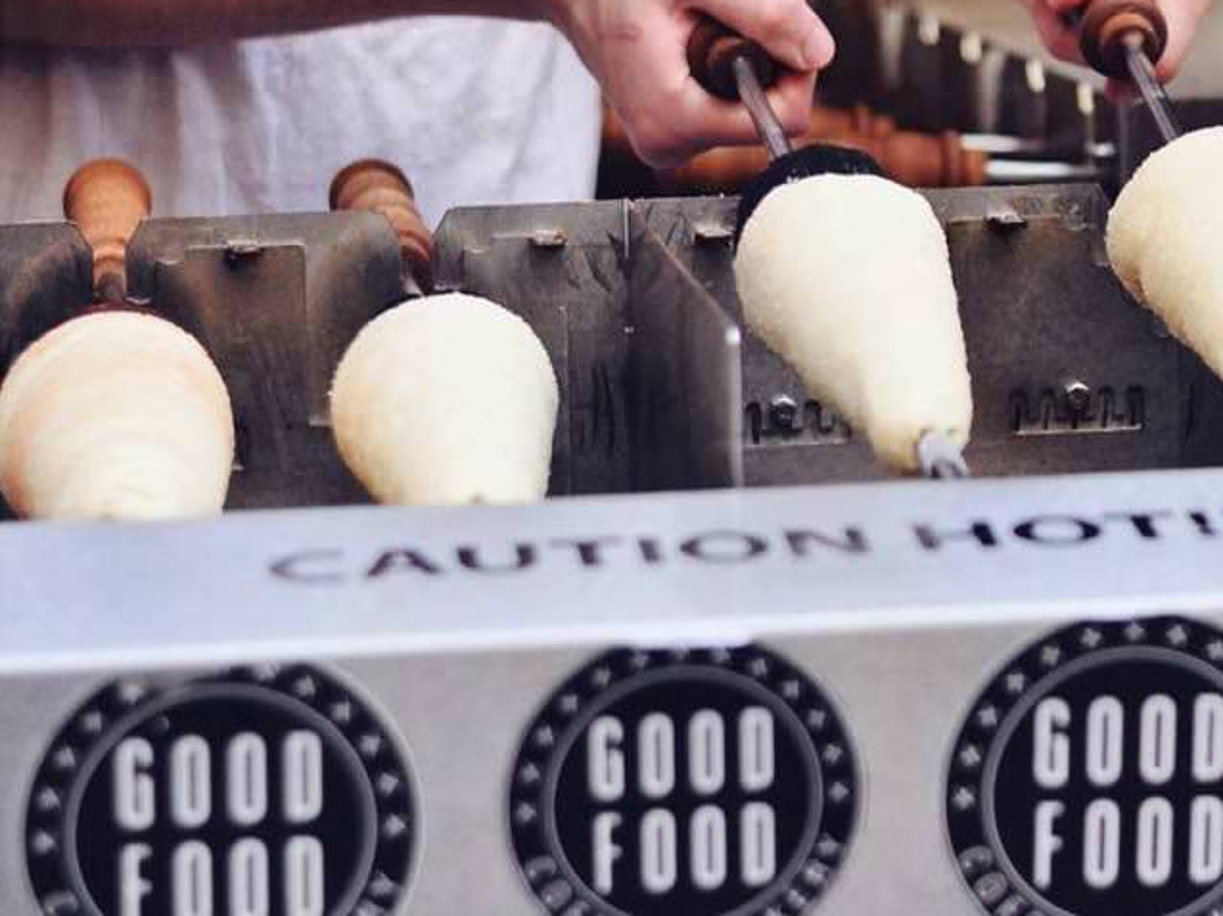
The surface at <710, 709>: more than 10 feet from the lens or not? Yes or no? No
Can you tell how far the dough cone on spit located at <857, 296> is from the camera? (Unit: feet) About 5.5 feet
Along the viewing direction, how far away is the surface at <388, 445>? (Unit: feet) About 5.4 feet
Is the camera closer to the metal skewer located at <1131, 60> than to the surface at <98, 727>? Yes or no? No
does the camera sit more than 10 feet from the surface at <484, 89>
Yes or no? No
